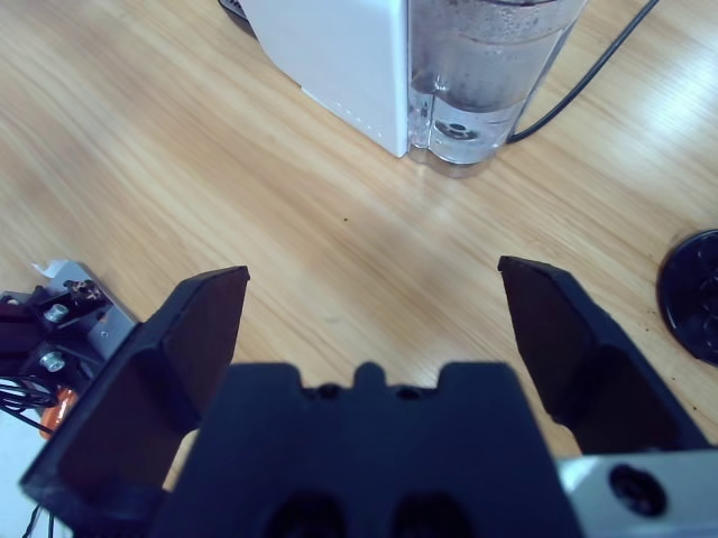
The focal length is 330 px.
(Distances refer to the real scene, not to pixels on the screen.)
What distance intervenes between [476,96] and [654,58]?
238 millimetres

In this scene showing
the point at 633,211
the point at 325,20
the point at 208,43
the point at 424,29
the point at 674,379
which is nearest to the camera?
the point at 424,29

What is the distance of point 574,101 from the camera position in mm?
295

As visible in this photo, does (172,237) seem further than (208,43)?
No

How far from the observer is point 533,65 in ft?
0.576

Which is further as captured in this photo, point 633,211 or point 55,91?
point 55,91

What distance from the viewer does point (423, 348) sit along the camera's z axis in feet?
0.912

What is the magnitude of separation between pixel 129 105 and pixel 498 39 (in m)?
0.377

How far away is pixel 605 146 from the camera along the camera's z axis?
0.286 meters

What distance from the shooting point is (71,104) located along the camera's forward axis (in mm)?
358

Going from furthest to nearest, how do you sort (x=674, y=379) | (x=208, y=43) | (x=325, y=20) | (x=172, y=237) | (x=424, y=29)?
(x=208, y=43), (x=172, y=237), (x=674, y=379), (x=325, y=20), (x=424, y=29)

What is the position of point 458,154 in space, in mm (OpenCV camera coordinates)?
(72, -104, 265)

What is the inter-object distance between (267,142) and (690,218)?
1.238 feet

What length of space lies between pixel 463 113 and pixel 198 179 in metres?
0.253

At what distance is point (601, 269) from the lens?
0.893 ft

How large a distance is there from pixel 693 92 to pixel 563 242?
0.611 feet

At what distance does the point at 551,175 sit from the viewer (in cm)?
28.8

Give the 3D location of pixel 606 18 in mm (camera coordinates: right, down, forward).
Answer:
(224, -251, 302)

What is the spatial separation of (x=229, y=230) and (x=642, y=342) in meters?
0.364

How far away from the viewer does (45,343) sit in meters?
0.267

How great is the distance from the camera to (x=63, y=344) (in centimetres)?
27.6

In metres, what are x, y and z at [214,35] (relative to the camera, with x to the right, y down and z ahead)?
(-0.163, -0.265, 0.350)

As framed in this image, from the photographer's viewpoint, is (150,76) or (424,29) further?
(150,76)
